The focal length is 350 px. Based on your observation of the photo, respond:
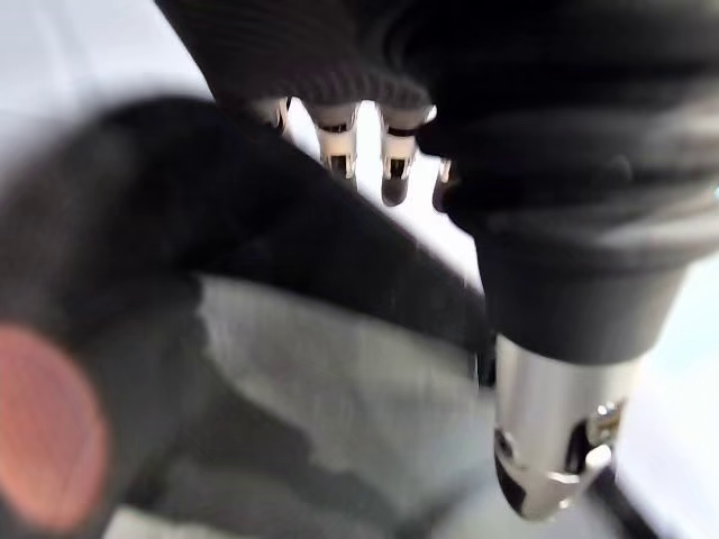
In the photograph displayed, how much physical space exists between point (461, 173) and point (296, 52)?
3.9 centimetres

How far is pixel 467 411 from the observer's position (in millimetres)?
157

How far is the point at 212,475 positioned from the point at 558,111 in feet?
0.539

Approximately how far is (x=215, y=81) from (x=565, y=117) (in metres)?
0.077

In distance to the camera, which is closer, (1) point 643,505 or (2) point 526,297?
(2) point 526,297

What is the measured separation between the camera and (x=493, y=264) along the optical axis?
0.063 metres

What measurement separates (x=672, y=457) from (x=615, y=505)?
5.0cm

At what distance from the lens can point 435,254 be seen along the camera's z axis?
16.7cm

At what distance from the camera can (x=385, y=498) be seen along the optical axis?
146 mm

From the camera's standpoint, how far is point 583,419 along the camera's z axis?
68 millimetres

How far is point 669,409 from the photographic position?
0.656ft

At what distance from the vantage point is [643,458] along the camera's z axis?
0.178 meters

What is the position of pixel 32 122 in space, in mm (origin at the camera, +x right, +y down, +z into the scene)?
(-183, -91, 190)

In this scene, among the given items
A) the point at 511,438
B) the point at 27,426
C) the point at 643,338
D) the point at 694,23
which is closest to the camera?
the point at 694,23

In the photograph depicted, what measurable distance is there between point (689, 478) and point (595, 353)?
19.0cm

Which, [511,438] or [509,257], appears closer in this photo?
[509,257]

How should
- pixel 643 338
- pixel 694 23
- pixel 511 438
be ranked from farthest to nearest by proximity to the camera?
pixel 511 438, pixel 643 338, pixel 694 23

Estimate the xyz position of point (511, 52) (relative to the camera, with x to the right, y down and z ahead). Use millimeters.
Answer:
(19, -31, 46)

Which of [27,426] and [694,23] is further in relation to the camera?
[27,426]

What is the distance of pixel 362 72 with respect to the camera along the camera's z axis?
0.222ft

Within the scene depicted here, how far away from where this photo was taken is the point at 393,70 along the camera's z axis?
6.4 cm

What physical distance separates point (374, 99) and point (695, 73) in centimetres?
5.6

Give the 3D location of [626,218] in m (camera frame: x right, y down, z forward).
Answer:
(0.036, -0.010, 0.049)
